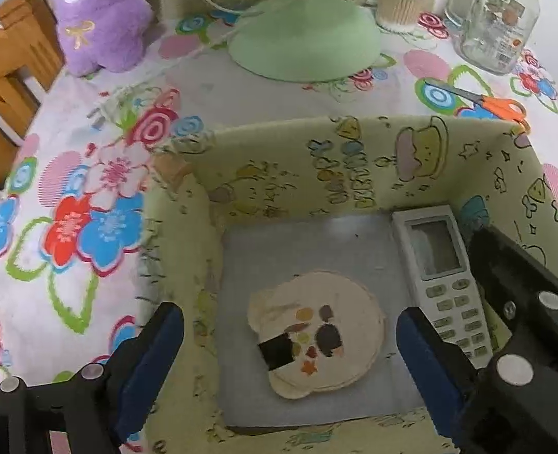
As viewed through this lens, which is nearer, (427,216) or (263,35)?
(427,216)

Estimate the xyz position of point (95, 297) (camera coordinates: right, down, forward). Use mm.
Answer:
(-141, 54, 211)

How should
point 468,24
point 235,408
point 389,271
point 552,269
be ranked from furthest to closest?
point 468,24, point 389,271, point 235,408, point 552,269

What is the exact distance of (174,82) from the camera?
0.30 meters

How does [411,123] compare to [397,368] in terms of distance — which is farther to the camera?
[397,368]

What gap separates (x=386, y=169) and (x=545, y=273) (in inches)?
4.33

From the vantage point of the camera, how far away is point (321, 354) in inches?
6.71

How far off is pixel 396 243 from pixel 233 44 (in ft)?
0.87

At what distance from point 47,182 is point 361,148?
300mm

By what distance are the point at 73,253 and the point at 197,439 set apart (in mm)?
191

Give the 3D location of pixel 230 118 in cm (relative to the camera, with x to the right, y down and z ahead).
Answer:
(-4.4, -9.7, 27.0)

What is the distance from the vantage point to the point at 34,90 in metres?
0.42

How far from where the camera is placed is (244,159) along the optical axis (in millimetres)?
150

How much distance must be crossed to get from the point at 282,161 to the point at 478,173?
121 millimetres

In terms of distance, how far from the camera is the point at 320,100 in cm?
27.1

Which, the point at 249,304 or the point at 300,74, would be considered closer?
the point at 249,304

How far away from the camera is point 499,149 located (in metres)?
0.15

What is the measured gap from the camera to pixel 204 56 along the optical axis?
312 millimetres

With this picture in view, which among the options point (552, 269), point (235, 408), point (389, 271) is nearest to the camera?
point (552, 269)

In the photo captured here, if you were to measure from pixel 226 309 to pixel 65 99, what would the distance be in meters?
0.34

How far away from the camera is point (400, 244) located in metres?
0.19

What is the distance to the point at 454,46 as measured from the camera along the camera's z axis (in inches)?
11.90

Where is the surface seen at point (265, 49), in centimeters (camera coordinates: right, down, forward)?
(-1.5, -18.1, 28.9)
